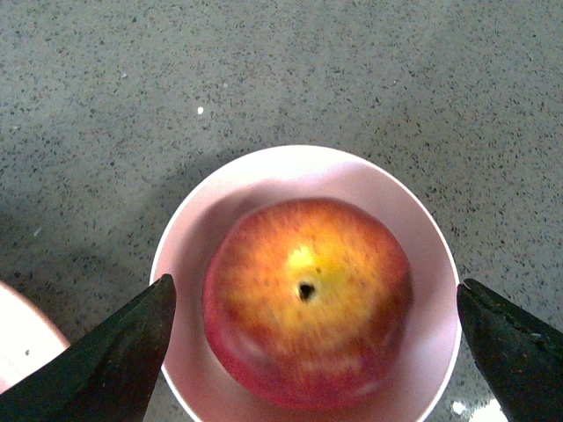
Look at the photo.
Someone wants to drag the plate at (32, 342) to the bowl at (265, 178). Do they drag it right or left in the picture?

Right.

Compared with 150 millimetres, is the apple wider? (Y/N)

N.

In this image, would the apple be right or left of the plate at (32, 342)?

Right.

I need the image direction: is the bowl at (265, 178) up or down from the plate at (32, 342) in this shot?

Up.

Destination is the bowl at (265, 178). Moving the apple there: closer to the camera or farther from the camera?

Farther.

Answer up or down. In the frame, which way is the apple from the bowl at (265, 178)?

Down.

